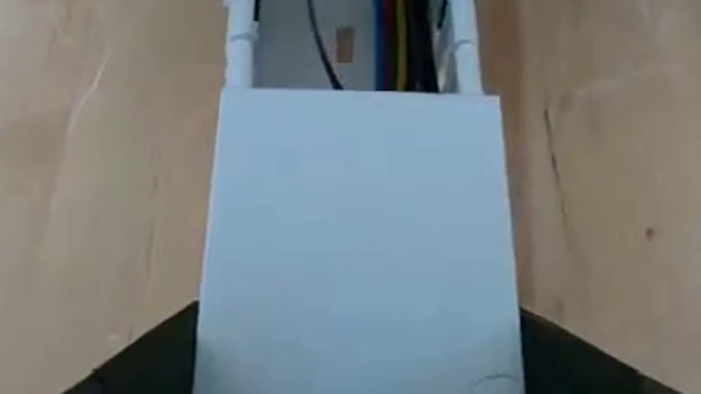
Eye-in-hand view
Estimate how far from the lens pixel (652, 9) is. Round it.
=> about 17 centimetres
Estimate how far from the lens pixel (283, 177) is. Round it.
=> about 9 centimetres
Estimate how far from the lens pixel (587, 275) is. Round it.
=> about 14 centimetres
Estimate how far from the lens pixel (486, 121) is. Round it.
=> about 10 centimetres
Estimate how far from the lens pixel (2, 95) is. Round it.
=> about 15 centimetres
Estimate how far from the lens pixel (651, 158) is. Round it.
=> about 15 centimetres
